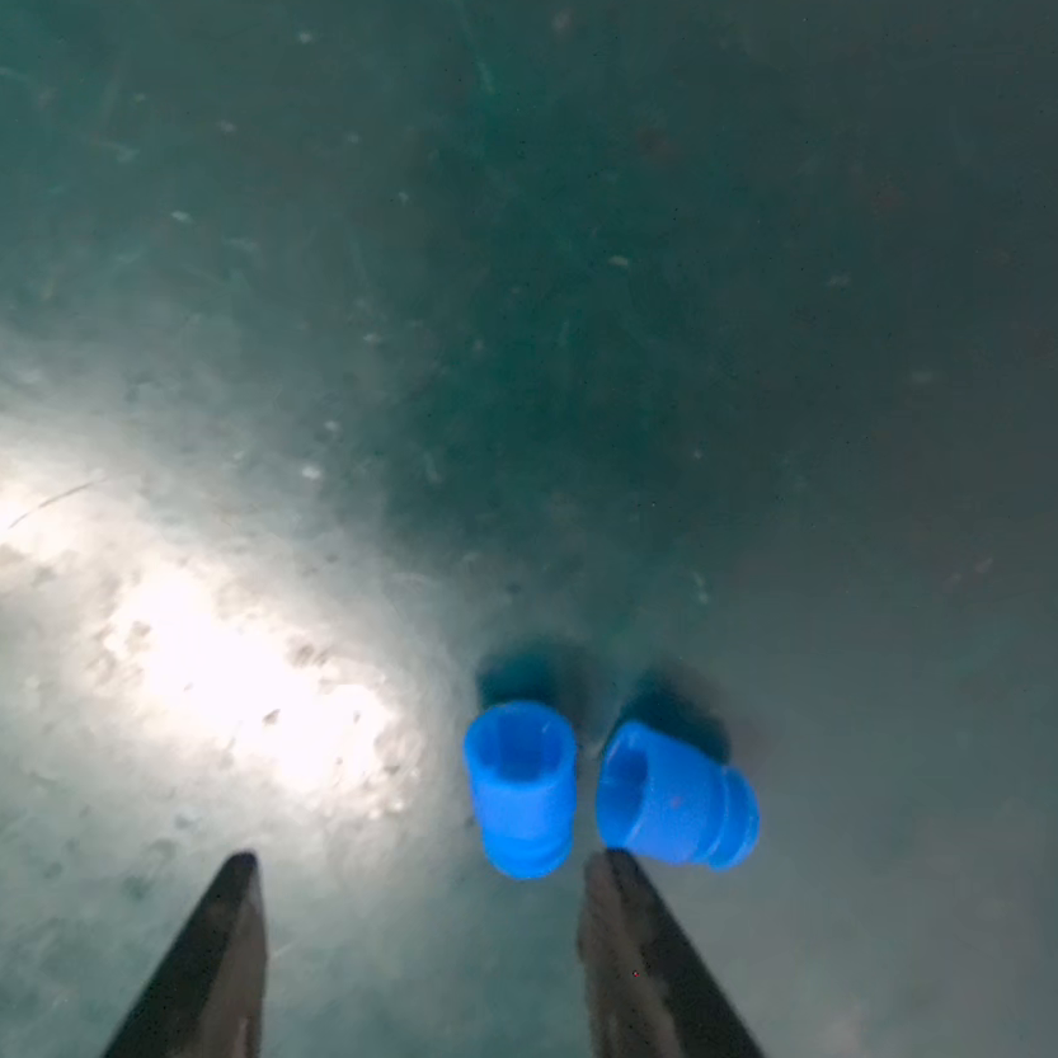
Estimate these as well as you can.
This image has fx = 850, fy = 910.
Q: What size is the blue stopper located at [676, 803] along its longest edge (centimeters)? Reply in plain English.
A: About 2.5 cm, I think.
